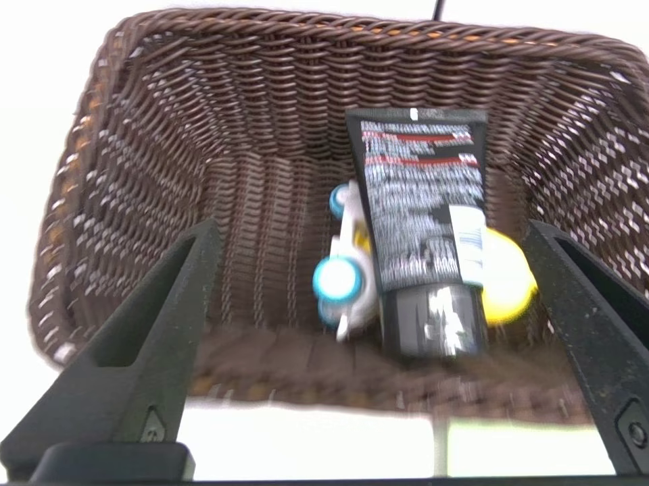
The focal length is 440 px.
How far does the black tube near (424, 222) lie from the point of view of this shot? around 8.0 inches
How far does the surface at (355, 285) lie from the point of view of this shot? around 8.7 inches
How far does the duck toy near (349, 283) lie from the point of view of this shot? around 8.7 inches
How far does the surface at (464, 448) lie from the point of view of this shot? around 9.9 inches
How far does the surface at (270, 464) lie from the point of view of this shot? around 10.0 inches
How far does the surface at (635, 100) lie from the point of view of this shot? around 8.7 inches
